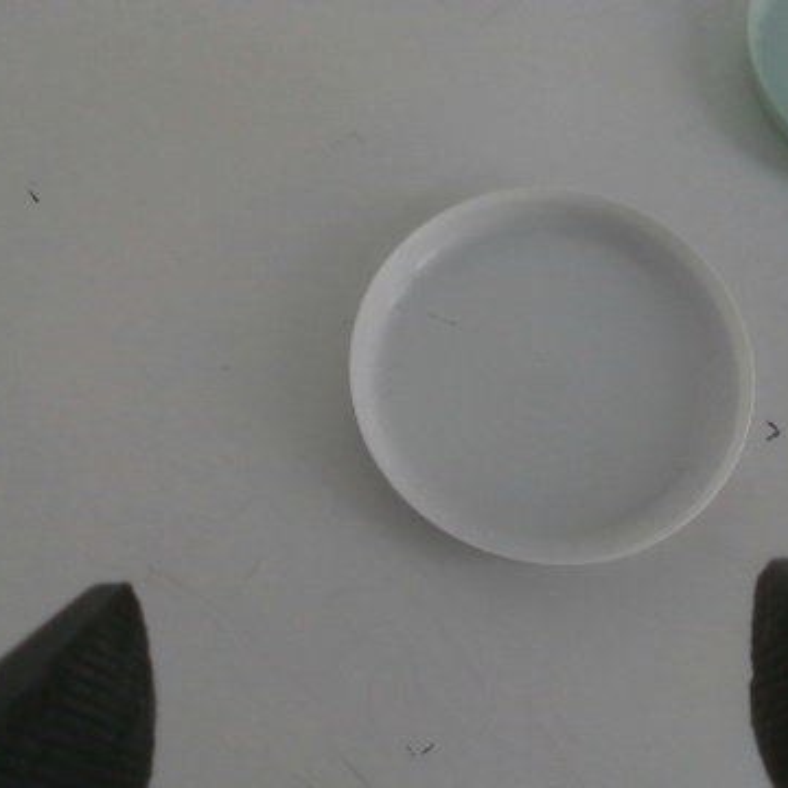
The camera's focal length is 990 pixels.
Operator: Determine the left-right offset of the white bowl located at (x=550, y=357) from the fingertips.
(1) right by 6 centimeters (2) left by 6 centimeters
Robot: (1)
